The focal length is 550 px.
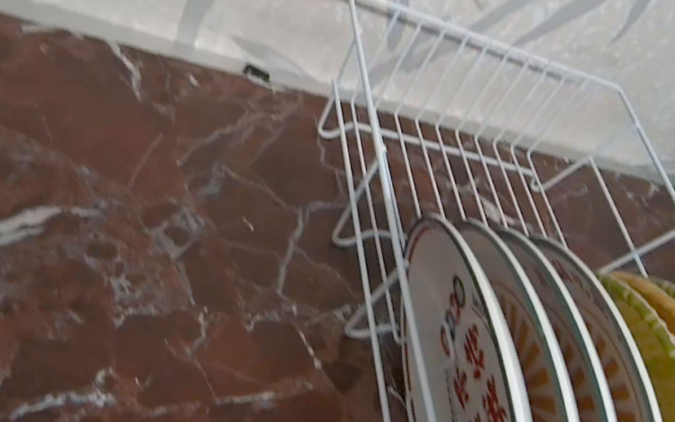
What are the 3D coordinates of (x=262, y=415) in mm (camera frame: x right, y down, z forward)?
(-50, 124, 359)

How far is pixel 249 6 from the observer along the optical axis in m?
0.51

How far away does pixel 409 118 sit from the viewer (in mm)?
617

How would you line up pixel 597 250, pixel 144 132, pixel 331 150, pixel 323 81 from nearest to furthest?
pixel 144 132, pixel 331 150, pixel 323 81, pixel 597 250

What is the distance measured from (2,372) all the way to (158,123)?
0.695 ft

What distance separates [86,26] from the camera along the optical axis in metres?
0.46

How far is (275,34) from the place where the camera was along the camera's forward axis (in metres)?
0.54

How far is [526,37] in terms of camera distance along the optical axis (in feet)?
2.00

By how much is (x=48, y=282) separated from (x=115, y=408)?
0.09m

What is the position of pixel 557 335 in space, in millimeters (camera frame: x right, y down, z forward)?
(107, 57, 286)

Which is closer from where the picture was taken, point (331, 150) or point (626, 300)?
point (626, 300)

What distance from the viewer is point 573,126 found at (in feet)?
2.46

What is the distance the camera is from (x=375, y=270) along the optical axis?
47.1 cm

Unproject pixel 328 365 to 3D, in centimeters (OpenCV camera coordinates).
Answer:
(-0.8, 10.4, 40.3)

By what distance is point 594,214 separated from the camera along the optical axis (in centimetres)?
68.6

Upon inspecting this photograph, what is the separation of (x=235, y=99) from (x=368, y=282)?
0.638 ft

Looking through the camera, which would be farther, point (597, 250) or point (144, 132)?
point (597, 250)

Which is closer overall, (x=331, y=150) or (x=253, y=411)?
(x=253, y=411)

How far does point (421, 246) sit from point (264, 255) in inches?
5.05

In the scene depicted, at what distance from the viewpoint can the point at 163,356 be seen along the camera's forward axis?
13.59 inches

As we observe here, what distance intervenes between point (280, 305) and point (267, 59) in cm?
26.1

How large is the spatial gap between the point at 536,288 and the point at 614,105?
0.52m

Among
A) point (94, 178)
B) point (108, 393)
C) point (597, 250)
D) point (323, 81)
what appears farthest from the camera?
point (597, 250)
